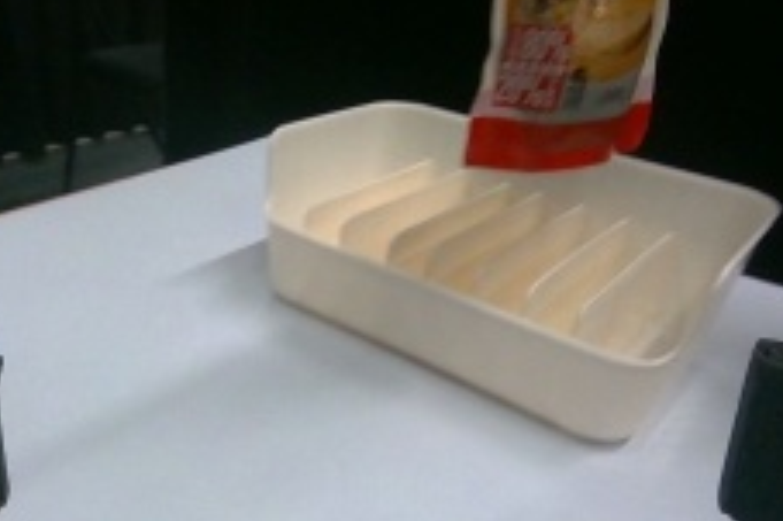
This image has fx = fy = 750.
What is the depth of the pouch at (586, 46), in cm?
29.6
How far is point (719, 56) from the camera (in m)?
0.683
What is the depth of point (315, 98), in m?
1.248
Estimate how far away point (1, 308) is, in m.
0.409
